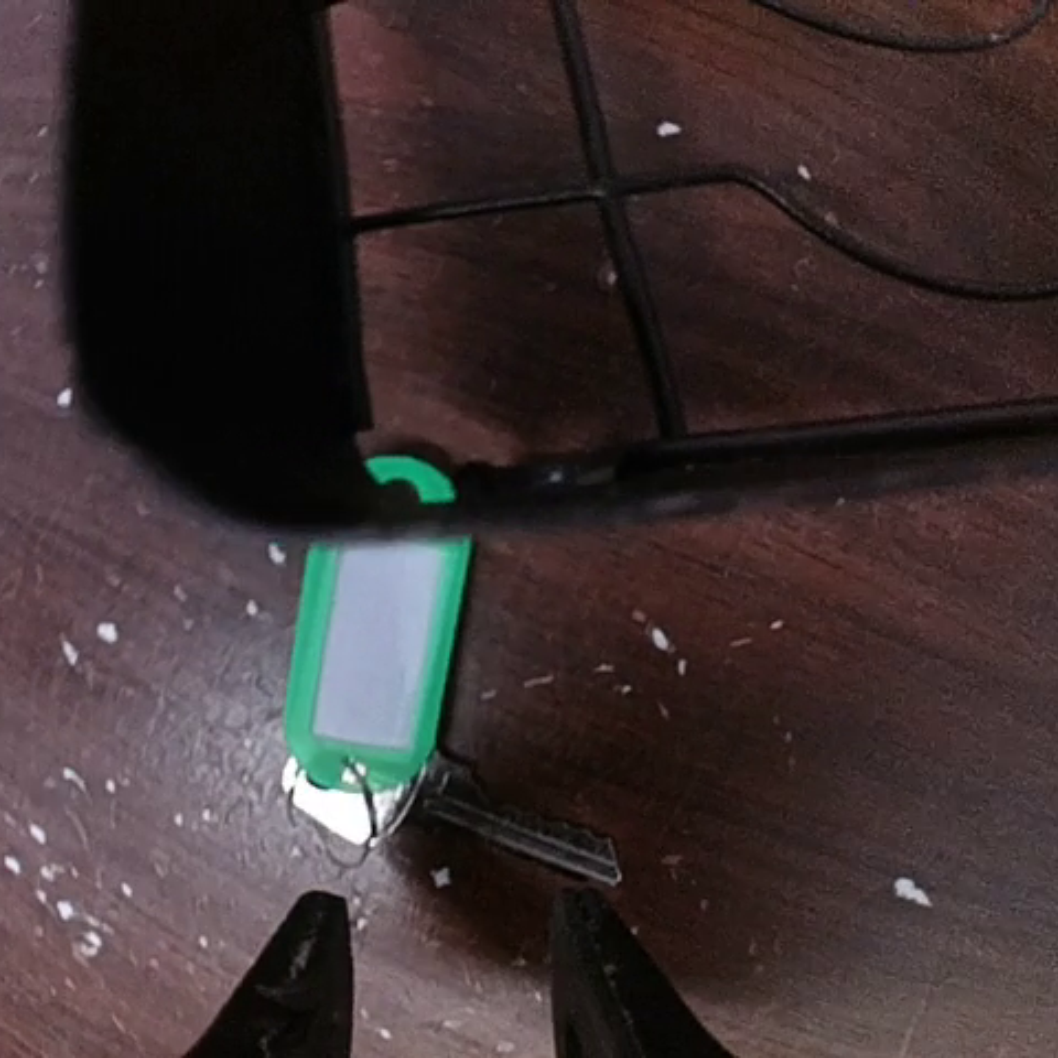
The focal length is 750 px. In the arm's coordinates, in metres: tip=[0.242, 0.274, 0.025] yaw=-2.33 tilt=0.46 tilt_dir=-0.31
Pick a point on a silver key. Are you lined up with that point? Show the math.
Silver key: pixel (527, 829)
Spot straight below the gripper: (470, 877)
Offset right in the picture ≈ 0.009 m
Offset up in the picture ≈ 0.008 m
Picture right, in the arm's axes = (cos(yaw), sin(yaw)) = (cos(-2.33), sin(-2.33)) = (-0.688, -0.725)
Picture up, in the arm's axes = (-sin(yaw), cos(yaw)) = (0.725, -0.688)
Move = offset right * picture right + offset up * picture up = 0.009 * (-0.688, -0.725) + 0.008 * (0.725, -0.688) = (0.000, -0.012) m
Goal = tip + move = (0.242, 0.274) + (0.000, -0.012) = (0.242, 0.262) m
Length of the move = sqrt(0.000^2 + (-0.012)^2) = 0.012 m
Lined up (within 0.02 m)? 0.012 < 0.02, so yes
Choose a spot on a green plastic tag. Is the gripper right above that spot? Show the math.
Green plastic tag: pixel (378, 640)
Spot straight below the gripper: (470, 877)
Offset right in the picture ≈ -0.012 m
Offset up in the picture ≈ 0.039 m
Picture right, in the arm's axes = (cos(yaw), sin(yaw)) = (cos(-2.33), sin(-2.33)) = (-0.688, -0.725)
Picture up, in the arm's axes = (-sin(yaw), cos(yaw)) = (0.725, -0.688)
Move = offset right * picture right + offset up * picture up = -0.012 * (-0.688, -0.725) + 0.039 * (0.725, -0.688) = (0.037, -0.018) m
Goal = tip + move = (0.242, 0.274) + (0.037, -0.018) = (0.279, 0.256) m
Length of the move = sqrt(0.037^2 + (-0.018)^2) = 0.041 m
Lined up (within 0.02 m)? 0.041 >= 0.02, so no
